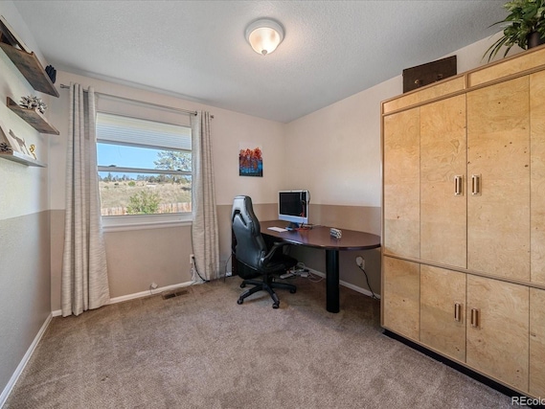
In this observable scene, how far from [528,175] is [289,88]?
2.27 meters

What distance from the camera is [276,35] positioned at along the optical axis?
5.63 feet

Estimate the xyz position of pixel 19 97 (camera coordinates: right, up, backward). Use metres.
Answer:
(-1.90, 0.80, -1.56)

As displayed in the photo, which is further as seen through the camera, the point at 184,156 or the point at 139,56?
the point at 184,156

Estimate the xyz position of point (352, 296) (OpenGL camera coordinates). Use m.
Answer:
(0.97, -1.13, -2.68)

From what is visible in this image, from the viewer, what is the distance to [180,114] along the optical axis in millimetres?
2914

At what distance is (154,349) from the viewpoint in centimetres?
172

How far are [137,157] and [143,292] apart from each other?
1684mm

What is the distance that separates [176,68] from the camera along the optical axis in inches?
87.6

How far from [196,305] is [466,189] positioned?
8.75 ft

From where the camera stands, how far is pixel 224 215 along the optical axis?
3.30 m

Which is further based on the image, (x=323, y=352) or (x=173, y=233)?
(x=173, y=233)

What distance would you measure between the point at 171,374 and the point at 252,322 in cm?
80

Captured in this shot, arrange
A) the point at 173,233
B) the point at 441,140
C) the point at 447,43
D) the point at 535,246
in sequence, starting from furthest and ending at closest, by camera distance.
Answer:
1. the point at 173,233
2. the point at 447,43
3. the point at 441,140
4. the point at 535,246

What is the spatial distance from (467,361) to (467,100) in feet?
5.70

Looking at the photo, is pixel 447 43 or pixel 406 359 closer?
pixel 406 359

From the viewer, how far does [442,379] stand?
146 centimetres

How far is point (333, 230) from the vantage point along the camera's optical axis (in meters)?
2.47

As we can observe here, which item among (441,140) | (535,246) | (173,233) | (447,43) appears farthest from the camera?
(173,233)

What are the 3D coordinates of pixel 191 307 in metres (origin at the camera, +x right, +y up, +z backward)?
(-0.91, -1.14, -2.36)

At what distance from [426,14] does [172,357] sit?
10.4 ft

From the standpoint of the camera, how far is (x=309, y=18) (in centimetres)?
162

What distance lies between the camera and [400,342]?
72.1 inches
